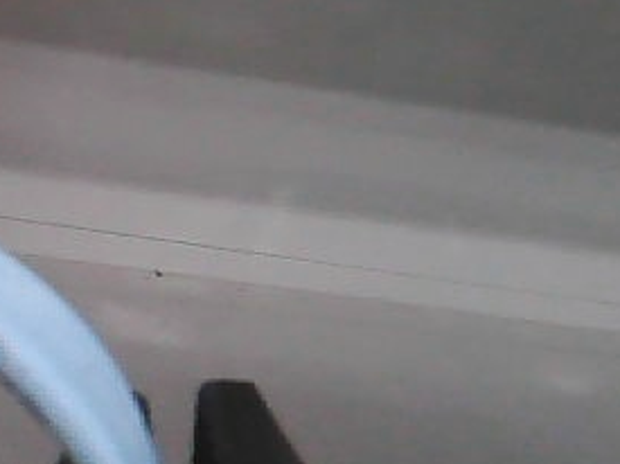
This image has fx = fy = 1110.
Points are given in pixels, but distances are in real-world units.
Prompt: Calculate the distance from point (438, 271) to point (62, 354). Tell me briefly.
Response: ~581 mm

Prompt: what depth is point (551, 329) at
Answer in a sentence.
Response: I'd estimate 697 mm.

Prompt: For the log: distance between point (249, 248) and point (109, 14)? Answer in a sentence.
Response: My estimate is 159 mm.

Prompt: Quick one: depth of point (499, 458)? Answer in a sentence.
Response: It's roughly 568 mm from the lens.

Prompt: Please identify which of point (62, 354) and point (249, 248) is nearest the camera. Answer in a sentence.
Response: I'd say point (62, 354).

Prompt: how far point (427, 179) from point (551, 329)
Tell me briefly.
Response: Around 127 mm.

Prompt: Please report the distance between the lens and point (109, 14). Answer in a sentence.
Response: The depth is 588 mm.

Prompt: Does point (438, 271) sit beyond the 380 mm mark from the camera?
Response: Yep

